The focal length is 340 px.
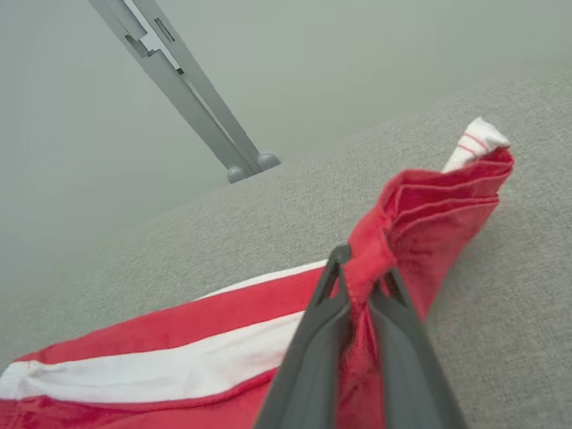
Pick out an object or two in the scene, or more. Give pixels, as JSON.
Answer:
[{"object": "red cloth", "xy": [417, 214]}]

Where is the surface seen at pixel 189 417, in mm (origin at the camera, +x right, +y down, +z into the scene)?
(-46, 100, 173)

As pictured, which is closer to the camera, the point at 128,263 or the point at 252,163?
the point at 128,263

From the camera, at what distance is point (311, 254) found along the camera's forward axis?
0.232 metres

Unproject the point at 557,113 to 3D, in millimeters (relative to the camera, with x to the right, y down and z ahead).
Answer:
(190, -72, 212)

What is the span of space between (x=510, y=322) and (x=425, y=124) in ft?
0.631

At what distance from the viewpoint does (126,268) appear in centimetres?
34.6

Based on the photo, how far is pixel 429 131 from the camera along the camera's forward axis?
27.0 centimetres

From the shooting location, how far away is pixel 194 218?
1.186ft

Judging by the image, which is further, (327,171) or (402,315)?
(327,171)

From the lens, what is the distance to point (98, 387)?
0.202 meters

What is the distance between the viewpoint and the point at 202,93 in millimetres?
615

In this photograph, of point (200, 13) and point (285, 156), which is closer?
point (200, 13)

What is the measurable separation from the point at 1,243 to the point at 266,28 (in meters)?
0.794

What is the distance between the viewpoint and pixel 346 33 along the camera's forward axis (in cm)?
52.5

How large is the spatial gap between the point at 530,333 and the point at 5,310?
1.682ft

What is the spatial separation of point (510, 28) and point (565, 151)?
1.418 feet

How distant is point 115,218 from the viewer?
814 millimetres
